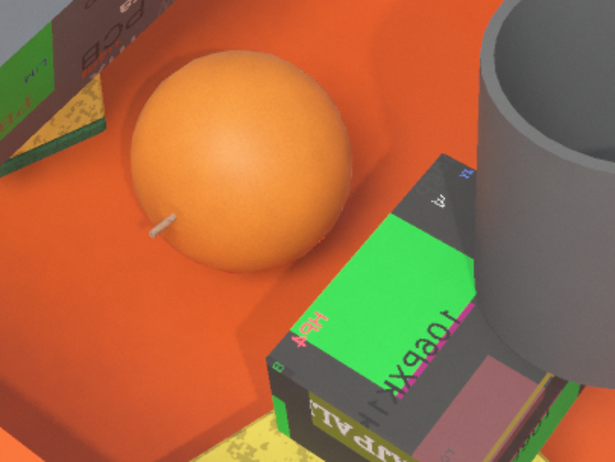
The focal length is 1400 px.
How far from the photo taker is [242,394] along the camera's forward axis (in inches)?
16.95

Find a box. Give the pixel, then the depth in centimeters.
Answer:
(416,371), 35.0 centimeters

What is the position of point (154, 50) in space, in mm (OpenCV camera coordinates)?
(-59, -69, 534)

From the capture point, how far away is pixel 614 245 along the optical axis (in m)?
0.298

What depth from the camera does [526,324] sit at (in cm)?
33.5

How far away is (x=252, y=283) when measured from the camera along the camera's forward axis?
460mm

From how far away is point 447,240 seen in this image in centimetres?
37.2

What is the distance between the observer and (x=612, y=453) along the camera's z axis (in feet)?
1.374

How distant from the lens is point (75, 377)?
0.434m

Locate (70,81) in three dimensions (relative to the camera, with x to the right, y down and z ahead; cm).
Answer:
(-7.9, -5.0, 46.2)

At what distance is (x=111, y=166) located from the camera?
1.620 feet
